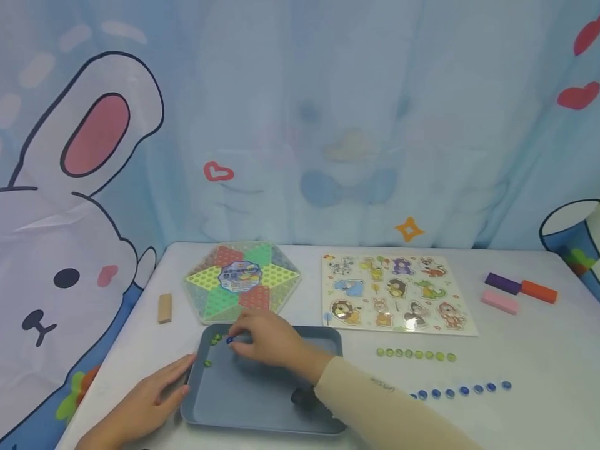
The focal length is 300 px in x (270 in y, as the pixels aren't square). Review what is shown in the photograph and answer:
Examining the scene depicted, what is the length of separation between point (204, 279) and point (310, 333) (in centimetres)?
28.9

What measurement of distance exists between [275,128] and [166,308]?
0.497 metres

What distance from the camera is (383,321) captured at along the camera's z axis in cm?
63.1

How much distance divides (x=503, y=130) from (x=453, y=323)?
1.361 feet

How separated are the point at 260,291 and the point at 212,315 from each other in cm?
12.1

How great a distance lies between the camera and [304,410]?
1.617 ft

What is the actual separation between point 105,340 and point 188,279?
0.214 metres

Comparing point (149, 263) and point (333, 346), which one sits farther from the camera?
point (149, 263)

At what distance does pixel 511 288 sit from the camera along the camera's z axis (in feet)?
2.257

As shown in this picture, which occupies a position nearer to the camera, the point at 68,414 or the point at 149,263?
the point at 68,414

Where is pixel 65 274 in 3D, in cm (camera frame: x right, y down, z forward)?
(-40.4, 9.6, 48.2)

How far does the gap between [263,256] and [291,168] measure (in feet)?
0.887

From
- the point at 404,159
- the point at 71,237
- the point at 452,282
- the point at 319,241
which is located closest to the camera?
the point at 71,237

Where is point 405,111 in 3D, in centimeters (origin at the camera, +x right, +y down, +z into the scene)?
(18.3, -21.9, 53.9)

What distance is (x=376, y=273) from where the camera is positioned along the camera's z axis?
0.731 meters

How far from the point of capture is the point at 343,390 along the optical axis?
403 mm

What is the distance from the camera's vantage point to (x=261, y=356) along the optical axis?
0.481 metres

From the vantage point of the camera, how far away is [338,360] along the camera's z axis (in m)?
0.447

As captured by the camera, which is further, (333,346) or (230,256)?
(230,256)

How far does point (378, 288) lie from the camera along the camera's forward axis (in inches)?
27.44

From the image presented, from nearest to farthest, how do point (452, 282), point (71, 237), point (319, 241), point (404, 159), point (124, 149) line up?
point (71, 237) → point (124, 149) → point (404, 159) → point (452, 282) → point (319, 241)

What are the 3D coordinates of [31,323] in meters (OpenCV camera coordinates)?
(-0.425, 0.173, 0.437)

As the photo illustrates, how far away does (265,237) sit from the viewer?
800mm
